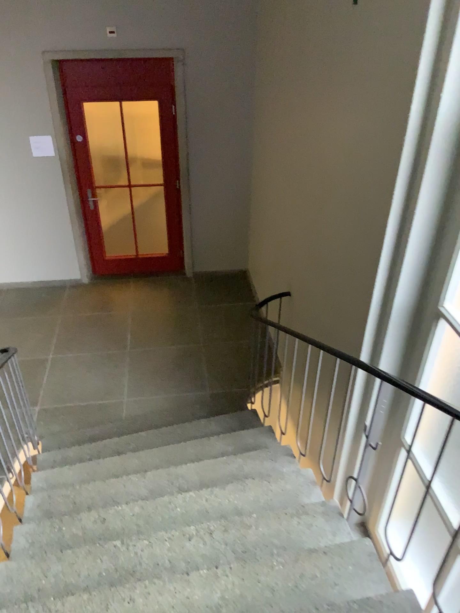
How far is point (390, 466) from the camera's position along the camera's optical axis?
291 cm

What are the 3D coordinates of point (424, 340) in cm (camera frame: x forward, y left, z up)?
(250, -96, -20)

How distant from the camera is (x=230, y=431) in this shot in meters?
3.67

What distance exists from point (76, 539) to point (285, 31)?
3.62 meters

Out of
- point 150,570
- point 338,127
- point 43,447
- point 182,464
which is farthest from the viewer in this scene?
point 43,447

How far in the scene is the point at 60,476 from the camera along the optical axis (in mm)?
3221

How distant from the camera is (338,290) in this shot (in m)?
3.06

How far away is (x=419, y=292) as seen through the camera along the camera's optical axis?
244cm

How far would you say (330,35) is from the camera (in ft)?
9.25

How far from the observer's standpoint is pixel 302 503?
2660 millimetres

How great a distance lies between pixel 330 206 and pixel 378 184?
28.0 inches

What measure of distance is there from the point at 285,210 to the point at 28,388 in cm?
264

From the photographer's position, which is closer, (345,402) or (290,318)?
(345,402)

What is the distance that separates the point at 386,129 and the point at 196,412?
2.78m

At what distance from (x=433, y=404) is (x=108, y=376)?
321cm

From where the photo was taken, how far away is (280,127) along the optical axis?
13.6ft

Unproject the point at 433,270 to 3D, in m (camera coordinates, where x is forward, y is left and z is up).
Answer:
(2.36, -0.95, 0.14)

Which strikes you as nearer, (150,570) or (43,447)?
(150,570)

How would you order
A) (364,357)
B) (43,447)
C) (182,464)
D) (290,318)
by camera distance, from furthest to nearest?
(290,318) → (43,447) → (182,464) → (364,357)

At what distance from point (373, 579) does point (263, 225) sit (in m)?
3.49

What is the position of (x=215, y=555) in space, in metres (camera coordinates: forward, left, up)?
(2.26, 0.06, -1.13)

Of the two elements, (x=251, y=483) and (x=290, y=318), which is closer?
(x=251, y=483)

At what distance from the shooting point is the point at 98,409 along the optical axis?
4254 millimetres
